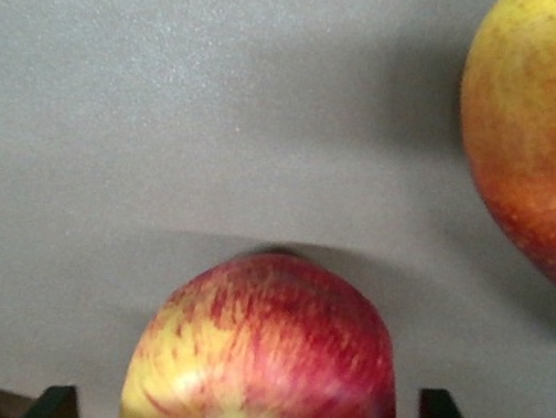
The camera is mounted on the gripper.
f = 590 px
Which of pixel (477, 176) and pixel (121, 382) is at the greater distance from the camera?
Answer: Pixel (121, 382).
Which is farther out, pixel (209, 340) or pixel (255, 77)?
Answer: Pixel (255, 77).
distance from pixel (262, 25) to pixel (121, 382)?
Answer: 12.3cm.
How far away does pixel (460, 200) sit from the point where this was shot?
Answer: 16.7cm.
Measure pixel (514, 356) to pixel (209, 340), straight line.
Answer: 10.0cm.
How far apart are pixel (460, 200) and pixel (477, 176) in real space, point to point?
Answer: 2.9cm.
